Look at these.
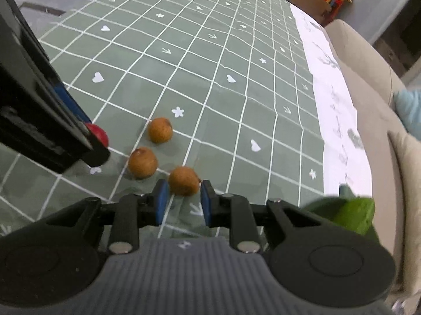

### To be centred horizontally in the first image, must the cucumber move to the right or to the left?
left

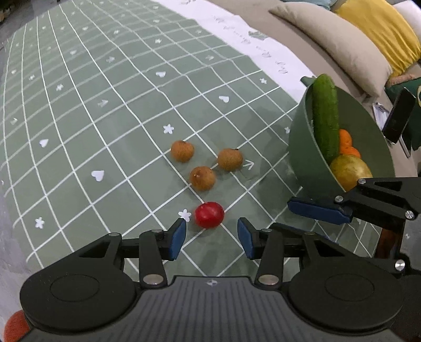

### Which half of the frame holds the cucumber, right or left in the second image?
right

